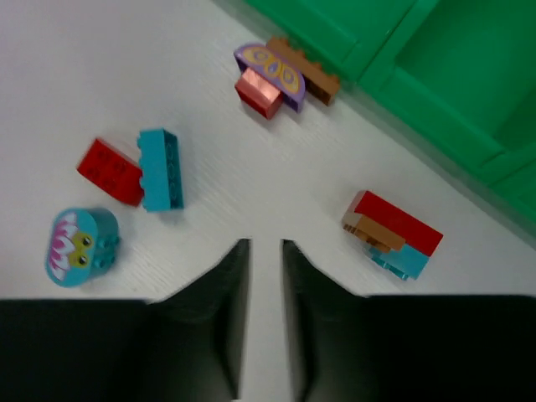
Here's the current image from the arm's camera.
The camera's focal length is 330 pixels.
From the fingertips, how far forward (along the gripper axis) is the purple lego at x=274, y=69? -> ~5.8 in
